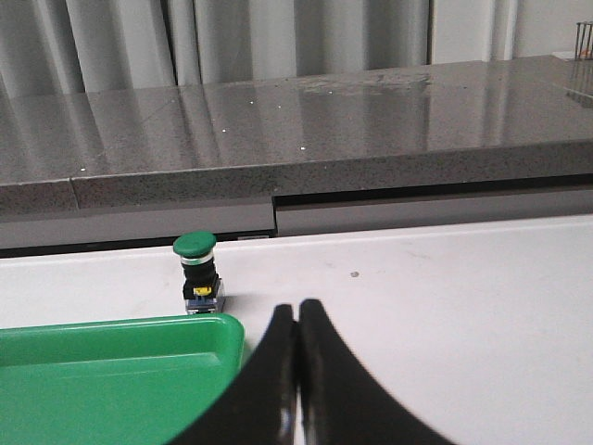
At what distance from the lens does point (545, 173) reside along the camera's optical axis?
1.700 ft

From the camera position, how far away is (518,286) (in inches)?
17.19

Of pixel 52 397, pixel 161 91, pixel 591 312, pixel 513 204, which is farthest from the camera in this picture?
pixel 161 91

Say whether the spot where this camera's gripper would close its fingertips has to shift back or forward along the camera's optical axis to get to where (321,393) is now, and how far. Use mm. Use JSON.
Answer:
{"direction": "back", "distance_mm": 42}

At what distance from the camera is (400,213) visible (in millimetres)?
558

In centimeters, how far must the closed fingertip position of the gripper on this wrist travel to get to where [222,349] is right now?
28.3

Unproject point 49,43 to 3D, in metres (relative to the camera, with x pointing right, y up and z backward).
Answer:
(-0.571, 0.394, -1.077)

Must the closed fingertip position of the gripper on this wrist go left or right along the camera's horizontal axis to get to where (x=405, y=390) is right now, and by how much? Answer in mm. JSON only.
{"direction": "right", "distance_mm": 79}

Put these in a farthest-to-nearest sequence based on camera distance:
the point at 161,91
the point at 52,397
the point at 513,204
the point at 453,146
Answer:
the point at 161,91
the point at 513,204
the point at 453,146
the point at 52,397

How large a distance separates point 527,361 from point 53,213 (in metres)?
0.52

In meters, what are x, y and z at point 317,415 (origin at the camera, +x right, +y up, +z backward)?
(0.004, -0.031, -0.069)

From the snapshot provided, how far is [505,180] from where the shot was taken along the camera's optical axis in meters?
0.54

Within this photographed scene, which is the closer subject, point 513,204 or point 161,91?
point 513,204

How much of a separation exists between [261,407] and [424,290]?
0.40 m

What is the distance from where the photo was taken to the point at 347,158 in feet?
1.69

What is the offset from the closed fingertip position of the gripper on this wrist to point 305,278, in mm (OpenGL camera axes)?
(9, -38, -361)

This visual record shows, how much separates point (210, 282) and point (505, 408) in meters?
0.25

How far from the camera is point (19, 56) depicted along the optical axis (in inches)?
43.17

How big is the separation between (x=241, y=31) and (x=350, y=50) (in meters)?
0.27

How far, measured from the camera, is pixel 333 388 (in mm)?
75

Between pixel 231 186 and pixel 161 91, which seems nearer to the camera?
pixel 231 186

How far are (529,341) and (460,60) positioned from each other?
89.1 centimetres

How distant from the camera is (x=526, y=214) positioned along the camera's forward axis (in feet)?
1.83

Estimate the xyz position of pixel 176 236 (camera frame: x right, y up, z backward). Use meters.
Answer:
(-0.147, -0.031, -0.572)

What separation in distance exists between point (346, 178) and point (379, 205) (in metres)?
0.06

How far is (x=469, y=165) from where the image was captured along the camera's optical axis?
1.684ft
